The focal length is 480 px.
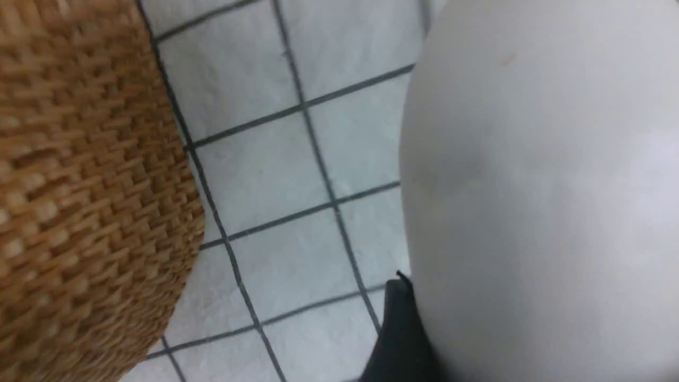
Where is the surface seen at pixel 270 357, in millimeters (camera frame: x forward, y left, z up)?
(243, 37, -81)

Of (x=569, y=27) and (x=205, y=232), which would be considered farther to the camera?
(x=205, y=232)

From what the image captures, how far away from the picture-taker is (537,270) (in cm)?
7.2

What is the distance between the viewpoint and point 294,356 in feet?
0.790

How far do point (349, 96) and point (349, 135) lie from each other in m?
0.017

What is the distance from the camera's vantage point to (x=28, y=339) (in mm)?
134

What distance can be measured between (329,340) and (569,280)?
0.181 meters

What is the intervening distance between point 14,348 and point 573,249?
0.463 feet

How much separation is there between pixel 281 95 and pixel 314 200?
5.0cm

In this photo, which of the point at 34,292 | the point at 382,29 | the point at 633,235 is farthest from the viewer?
the point at 382,29

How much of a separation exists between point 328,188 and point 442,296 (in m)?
0.139

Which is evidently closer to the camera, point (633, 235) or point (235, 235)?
point (633, 235)

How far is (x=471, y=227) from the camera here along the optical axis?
7.8 cm

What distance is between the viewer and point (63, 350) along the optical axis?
0.149 m

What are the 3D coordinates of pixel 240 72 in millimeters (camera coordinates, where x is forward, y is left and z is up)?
(215, 46, 56)

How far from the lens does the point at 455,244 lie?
0.081 meters

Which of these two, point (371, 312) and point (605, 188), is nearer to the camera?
point (605, 188)

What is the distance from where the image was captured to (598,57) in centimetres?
6.6

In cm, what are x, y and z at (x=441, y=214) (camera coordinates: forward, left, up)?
(8.3, -1.7, -0.3)

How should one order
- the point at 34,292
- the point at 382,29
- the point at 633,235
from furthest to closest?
the point at 382,29 → the point at 34,292 → the point at 633,235

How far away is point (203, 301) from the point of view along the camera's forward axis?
24.1cm

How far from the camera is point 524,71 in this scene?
0.232ft

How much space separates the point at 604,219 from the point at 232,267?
0.637ft
